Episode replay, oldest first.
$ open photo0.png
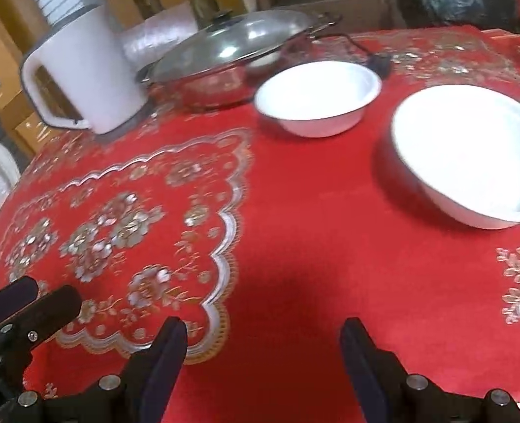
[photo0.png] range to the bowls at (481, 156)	8 inches
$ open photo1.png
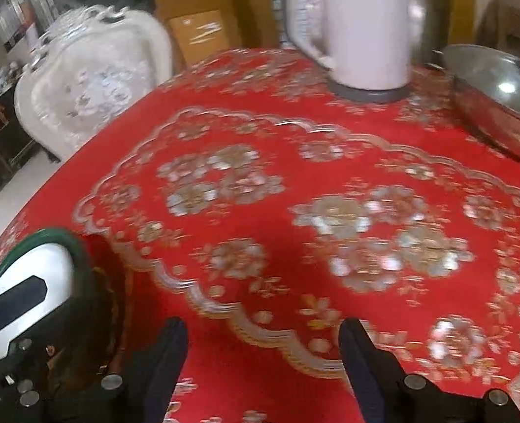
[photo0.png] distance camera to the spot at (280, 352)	7 inches
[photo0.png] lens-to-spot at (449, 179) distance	9 inches
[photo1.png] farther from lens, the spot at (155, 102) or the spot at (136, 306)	the spot at (155, 102)
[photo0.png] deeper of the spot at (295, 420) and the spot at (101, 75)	the spot at (101, 75)
